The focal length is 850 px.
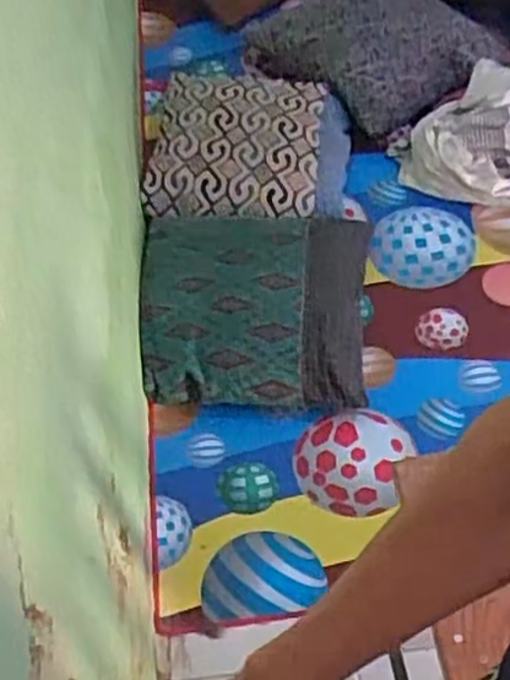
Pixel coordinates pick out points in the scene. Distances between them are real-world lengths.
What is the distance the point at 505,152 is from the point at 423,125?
0.19 m

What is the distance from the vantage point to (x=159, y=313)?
1.56 metres

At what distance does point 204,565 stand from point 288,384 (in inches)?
14.22

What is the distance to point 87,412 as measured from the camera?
1.18 metres

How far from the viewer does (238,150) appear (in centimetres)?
181.2

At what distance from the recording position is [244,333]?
156.0 cm

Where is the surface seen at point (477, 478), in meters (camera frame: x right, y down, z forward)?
(0.118, 0.073, 0.441)

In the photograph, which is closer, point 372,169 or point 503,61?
point 372,169

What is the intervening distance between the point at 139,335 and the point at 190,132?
22.09 inches

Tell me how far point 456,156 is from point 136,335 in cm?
80.2

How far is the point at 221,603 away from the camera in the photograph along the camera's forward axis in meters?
1.38

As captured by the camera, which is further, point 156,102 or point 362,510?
point 156,102

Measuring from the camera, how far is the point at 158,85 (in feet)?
7.04

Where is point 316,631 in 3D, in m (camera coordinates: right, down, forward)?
(0.037, 0.174, 0.493)

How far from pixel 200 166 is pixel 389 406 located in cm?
66.8

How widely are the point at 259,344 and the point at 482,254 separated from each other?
1.755 feet

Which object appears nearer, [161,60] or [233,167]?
[233,167]

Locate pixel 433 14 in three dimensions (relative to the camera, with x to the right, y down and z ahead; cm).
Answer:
(40.8, -74.1, 197.9)

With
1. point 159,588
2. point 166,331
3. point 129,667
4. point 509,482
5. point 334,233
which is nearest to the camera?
point 509,482

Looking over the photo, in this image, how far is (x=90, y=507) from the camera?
1.04 m

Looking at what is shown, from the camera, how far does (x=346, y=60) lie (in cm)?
196.2

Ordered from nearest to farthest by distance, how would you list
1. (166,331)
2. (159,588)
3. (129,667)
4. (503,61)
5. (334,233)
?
1. (129,667)
2. (159,588)
3. (166,331)
4. (334,233)
5. (503,61)

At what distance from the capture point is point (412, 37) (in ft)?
6.45
